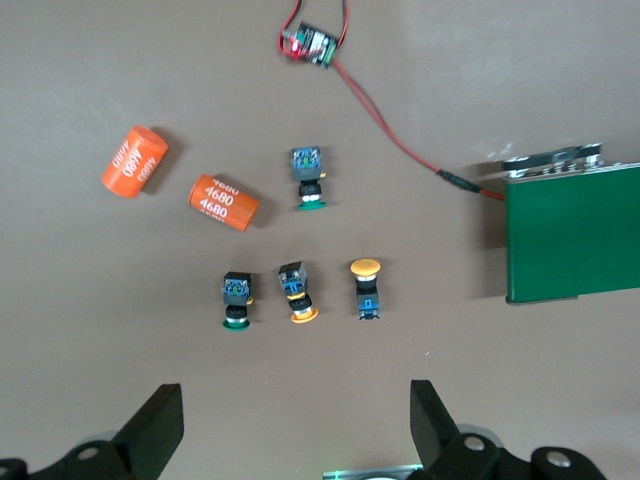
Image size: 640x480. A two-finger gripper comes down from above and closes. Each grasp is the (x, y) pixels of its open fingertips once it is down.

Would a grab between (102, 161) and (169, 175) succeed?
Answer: Yes

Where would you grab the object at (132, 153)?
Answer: [[112, 141], [167, 182]]

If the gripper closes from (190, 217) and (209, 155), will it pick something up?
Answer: Yes

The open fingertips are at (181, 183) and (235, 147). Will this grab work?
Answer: No

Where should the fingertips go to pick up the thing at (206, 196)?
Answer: [[208, 224], [250, 175]]

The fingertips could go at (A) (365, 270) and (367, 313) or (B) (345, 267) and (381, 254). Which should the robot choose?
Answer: B

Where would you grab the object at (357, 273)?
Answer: [[348, 286], [383, 284]]

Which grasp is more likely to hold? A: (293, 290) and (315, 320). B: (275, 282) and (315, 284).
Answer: B

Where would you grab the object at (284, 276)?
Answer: [[281, 293], [316, 286]]

